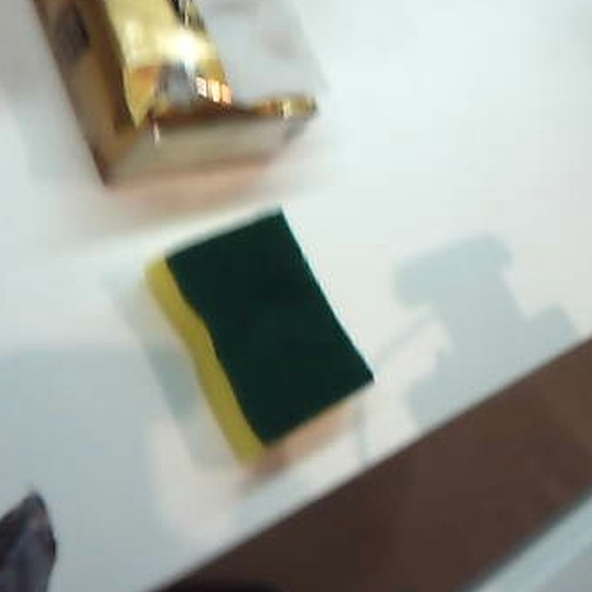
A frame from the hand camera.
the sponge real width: 70 mm
